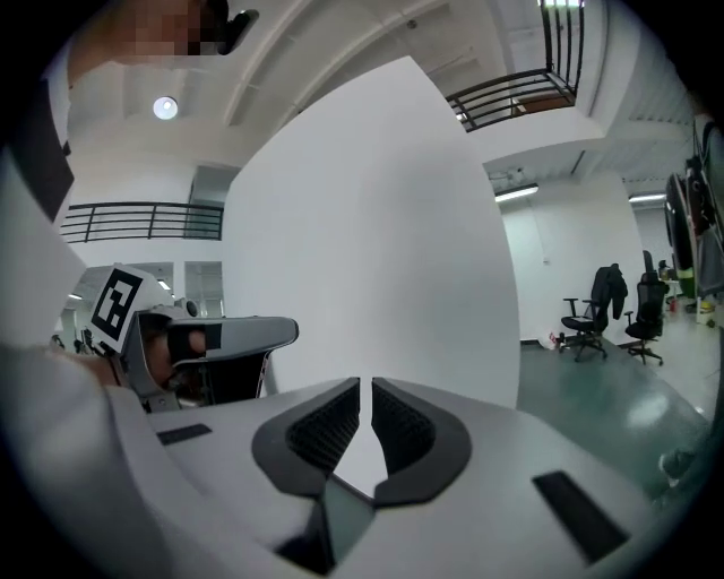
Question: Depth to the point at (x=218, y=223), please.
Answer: The depth is 298.1 cm.

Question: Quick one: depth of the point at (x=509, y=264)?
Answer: Depth: 26.5 cm.

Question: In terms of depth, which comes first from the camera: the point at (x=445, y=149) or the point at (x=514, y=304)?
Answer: the point at (x=514, y=304)

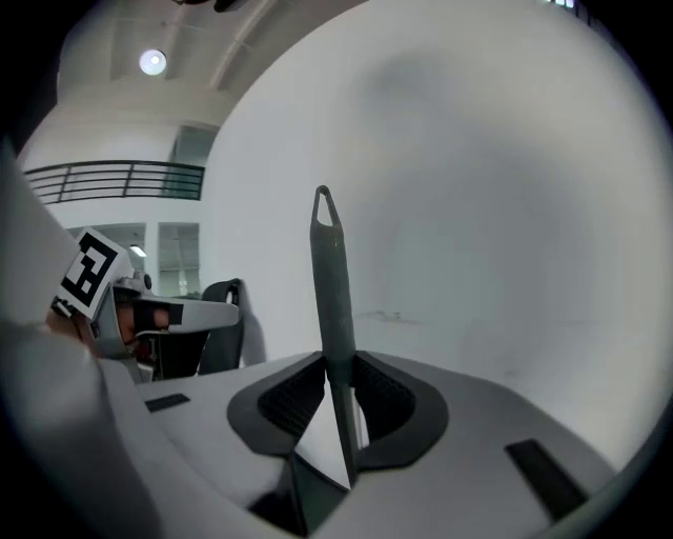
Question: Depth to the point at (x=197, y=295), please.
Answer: The depth is 126.4 cm.

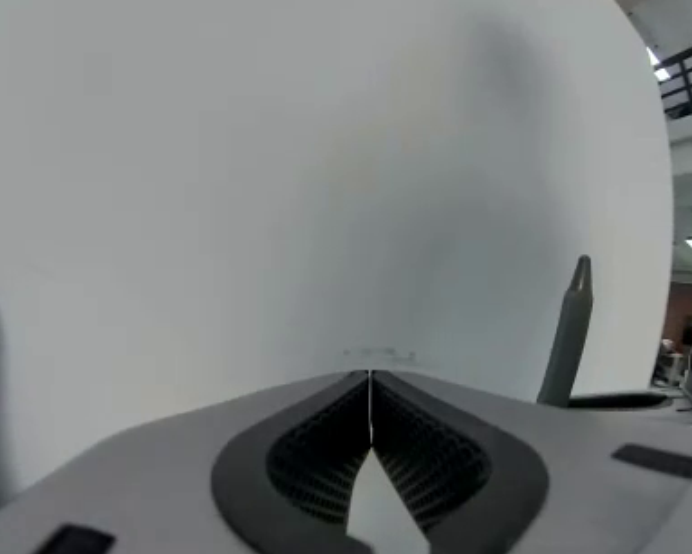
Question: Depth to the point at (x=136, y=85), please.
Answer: The depth is 36.2 cm.

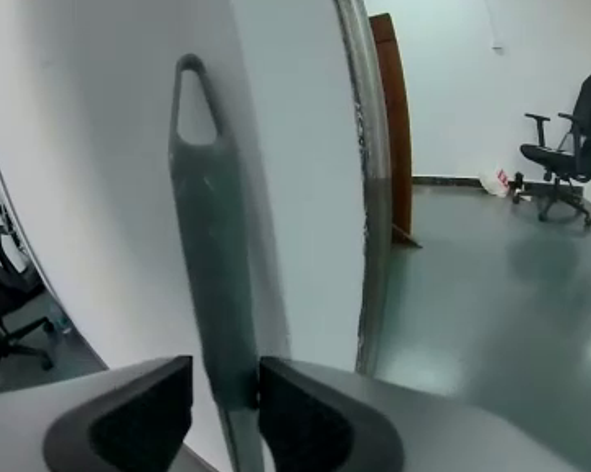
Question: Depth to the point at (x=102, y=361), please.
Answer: The depth is 74.4 cm.

